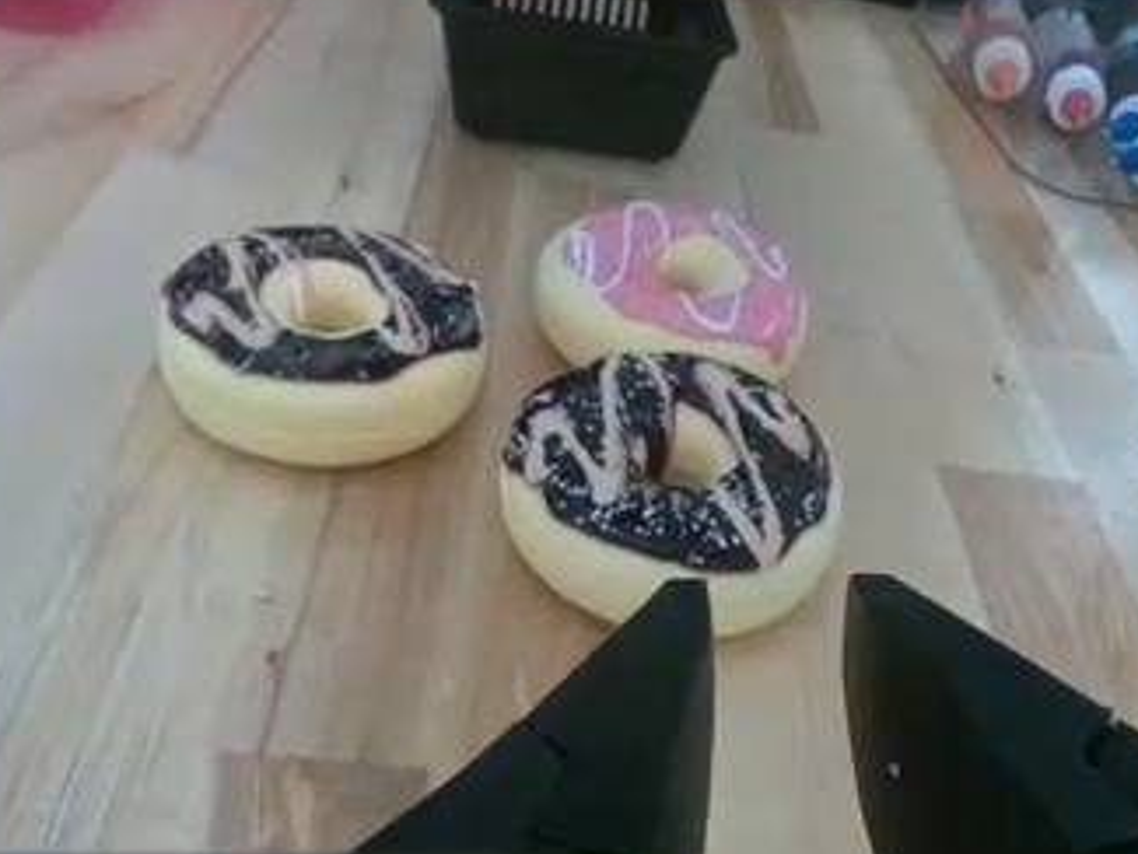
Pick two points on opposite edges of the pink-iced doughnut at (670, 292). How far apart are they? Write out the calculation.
True size ≈ 7.8 cm
Edges: (541, 276), (803, 295)
Apparent size = √((803 − 541)² + (295 − 276)²) = 263 px
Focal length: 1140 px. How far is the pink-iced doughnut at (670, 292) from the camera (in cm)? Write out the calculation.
Distance = focal length × true size ÷ apparent size = 1140 × 7.8 ÷ 263 = 33.8 cm
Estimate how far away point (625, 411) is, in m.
0.28
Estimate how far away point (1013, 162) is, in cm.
53.1
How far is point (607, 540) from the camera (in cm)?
24.6
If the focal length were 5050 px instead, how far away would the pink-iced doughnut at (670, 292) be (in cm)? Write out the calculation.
Distance = focal length × true size ÷ apparent size = 5050 × 7.8 ÷ 263 = 149.8 cm
